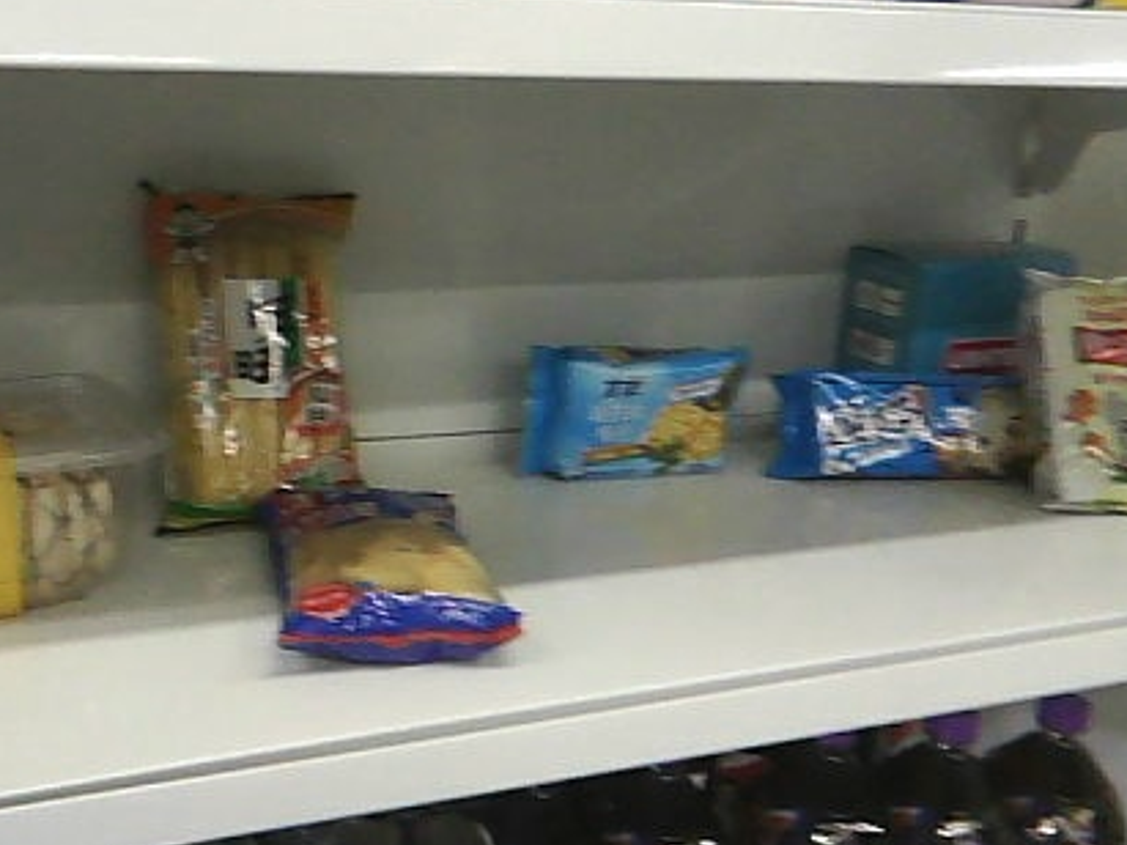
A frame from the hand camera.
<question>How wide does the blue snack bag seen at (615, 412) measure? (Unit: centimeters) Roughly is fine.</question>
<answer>Something like 9 centimeters.</answer>
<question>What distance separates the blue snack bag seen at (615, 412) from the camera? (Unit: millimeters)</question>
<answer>Somewhere near 917 millimeters.</answer>
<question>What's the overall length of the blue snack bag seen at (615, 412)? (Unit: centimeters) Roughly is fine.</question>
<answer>Around 14 centimeters, longest side.</answer>
